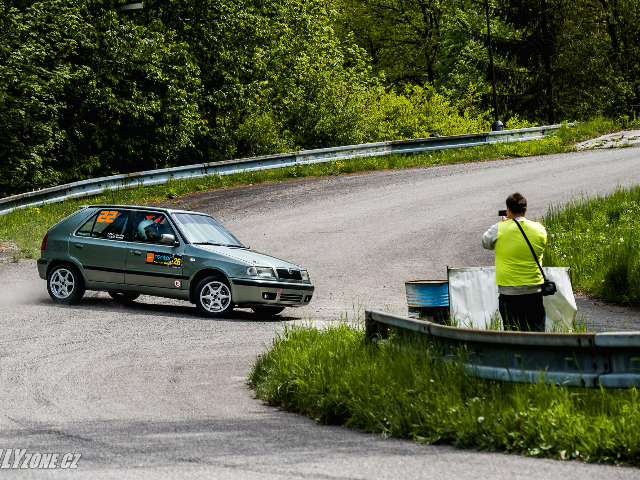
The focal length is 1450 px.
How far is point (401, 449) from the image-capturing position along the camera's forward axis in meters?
9.65

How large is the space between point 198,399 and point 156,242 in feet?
33.2

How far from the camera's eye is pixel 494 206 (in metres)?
35.6

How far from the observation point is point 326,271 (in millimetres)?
28016

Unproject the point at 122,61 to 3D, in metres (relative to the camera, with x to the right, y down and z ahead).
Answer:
(-6.94, -6.26, 50.79)

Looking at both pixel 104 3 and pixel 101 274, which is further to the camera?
pixel 104 3

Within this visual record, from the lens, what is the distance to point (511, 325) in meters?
13.4

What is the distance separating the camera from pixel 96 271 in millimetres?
23099

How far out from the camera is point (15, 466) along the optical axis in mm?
9401

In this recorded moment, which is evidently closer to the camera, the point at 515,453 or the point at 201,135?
the point at 515,453

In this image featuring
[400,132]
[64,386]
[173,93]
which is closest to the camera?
[64,386]

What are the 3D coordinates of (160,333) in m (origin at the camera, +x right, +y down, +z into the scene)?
(-2.07, 1.21, 18.78)

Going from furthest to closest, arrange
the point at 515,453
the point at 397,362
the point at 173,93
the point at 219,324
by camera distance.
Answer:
the point at 173,93, the point at 219,324, the point at 397,362, the point at 515,453

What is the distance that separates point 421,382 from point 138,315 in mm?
11213

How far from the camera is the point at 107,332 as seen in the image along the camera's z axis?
18836mm

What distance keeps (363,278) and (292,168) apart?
22.5 metres

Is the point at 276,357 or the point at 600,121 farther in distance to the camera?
the point at 600,121

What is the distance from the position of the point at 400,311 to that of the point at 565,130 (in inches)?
1398

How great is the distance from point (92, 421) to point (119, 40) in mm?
40482

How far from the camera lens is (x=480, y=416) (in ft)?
32.5

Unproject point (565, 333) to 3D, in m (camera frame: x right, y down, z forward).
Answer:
(1.77, 0.67, 10.43)

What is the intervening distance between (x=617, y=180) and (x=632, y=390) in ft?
94.9

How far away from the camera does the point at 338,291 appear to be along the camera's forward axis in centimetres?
2522
